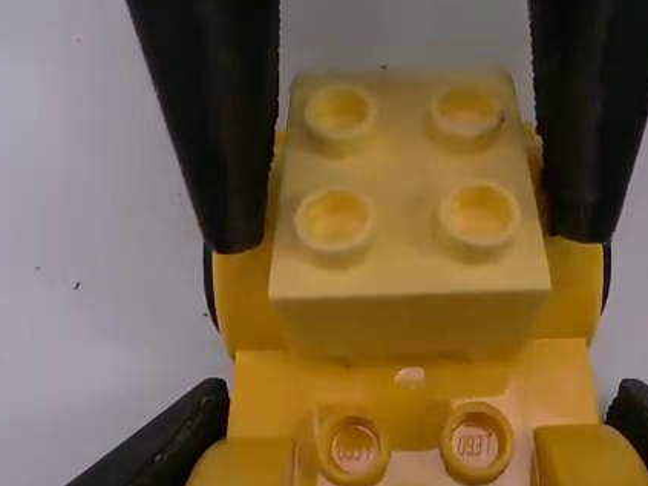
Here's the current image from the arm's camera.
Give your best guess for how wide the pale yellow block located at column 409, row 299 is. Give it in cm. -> To grasp the pale yellow block located at column 409, row 299, the gripper must open about 3.2 centimetres.
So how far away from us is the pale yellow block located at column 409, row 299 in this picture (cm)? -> The distance from the camera to the pale yellow block located at column 409, row 299 is 7.1 centimetres.
